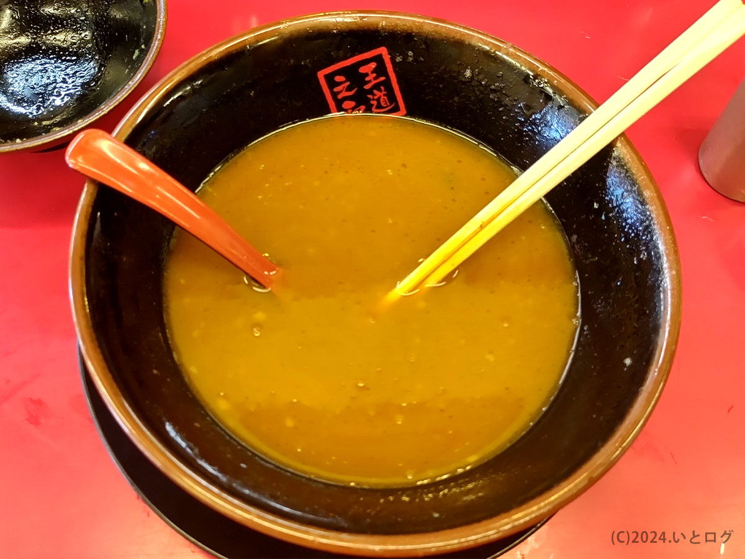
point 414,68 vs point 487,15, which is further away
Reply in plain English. That would be point 487,15.
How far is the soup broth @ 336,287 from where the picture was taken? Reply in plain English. Close to 31.4 centimetres.
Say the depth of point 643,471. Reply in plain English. It's 30.7 centimetres away.
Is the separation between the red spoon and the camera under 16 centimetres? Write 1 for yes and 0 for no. 0
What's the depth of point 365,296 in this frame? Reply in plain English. 31.3 centimetres.
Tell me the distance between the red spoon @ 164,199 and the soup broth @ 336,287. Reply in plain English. approx 7.5 centimetres
